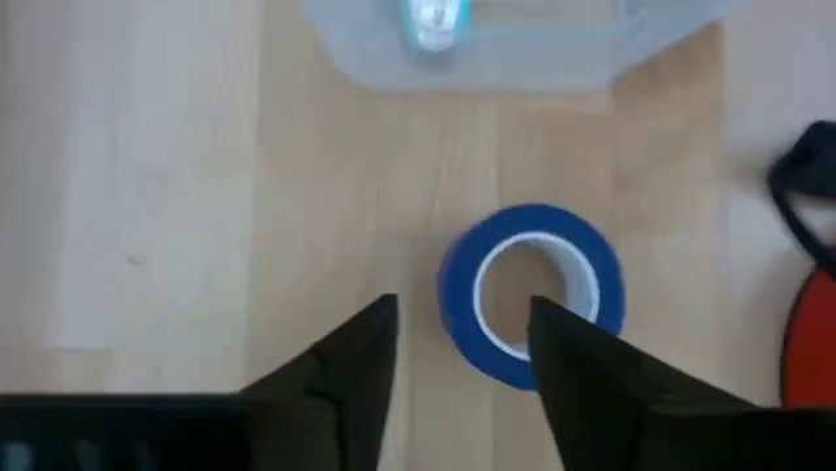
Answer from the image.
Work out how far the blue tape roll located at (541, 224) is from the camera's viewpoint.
0.129 metres
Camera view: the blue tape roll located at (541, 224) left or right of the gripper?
right
